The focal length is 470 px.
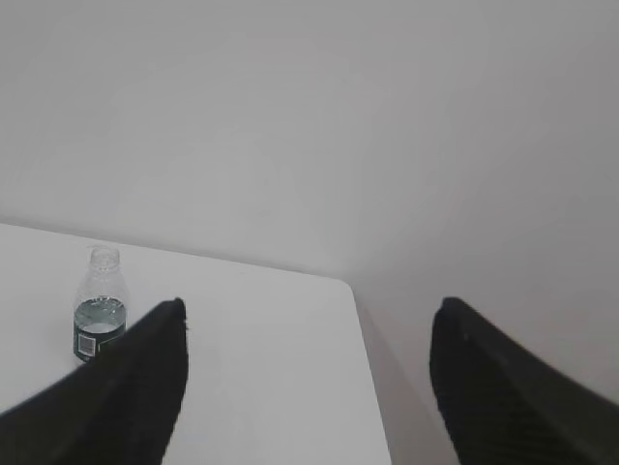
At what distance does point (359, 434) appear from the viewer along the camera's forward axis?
2.053 feet

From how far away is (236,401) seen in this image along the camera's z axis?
2.024 ft

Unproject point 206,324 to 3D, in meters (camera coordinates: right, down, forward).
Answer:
(-0.159, 0.164, 0.717)

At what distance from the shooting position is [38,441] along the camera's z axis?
6.9 centimetres

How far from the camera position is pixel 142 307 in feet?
2.335

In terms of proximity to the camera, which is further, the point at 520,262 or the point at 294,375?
the point at 520,262

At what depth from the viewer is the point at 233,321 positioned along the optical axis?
2.417 feet

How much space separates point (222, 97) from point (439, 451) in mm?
981

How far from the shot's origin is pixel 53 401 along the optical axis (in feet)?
0.260

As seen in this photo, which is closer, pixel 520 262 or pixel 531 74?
pixel 531 74

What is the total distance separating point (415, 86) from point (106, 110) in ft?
1.497

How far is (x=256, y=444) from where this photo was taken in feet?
1.884

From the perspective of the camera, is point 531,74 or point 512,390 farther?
point 531,74

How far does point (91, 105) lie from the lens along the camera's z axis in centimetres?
70.2

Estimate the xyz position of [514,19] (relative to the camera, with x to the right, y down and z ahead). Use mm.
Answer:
(274, -264, 649)

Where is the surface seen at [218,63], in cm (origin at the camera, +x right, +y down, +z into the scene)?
(-13.3, -21.4, 67.4)

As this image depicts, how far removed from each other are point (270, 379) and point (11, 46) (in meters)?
0.575

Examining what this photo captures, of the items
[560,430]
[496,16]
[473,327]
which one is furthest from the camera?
[496,16]

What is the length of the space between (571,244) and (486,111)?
31.0cm

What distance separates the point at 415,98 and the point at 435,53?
0.067 metres

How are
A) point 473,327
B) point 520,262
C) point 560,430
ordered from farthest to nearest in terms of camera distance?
point 520,262 > point 473,327 > point 560,430

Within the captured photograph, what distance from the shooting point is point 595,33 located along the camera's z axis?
2.162 ft

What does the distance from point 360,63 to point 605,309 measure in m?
0.692
